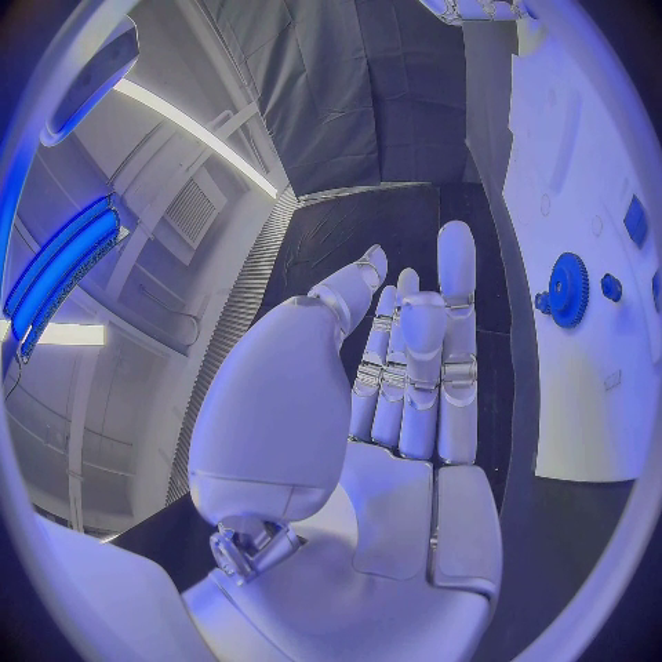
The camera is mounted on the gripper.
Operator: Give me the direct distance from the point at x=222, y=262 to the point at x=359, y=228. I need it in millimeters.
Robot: 1413 millimeters
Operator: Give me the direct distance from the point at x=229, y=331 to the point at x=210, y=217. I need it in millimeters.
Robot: 1043 millimeters
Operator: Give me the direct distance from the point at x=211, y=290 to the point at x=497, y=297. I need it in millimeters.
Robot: 2116 millimeters
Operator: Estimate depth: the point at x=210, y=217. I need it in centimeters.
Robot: 148 centimeters
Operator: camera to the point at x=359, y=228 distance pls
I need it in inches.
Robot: 38 inches
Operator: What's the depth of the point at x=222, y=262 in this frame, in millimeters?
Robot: 1624 millimeters
